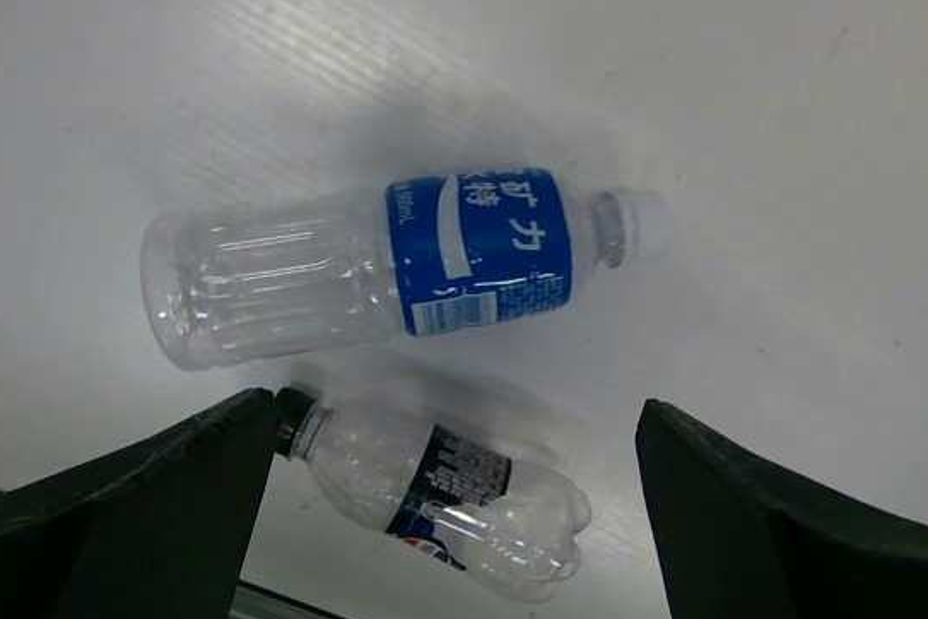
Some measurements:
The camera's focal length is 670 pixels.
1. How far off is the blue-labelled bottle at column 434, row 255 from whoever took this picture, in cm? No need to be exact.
Depth: 25 cm.
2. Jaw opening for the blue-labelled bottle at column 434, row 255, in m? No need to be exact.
Around 0.06 m, I'd say.
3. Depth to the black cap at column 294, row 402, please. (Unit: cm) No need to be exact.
31 cm, roughly.
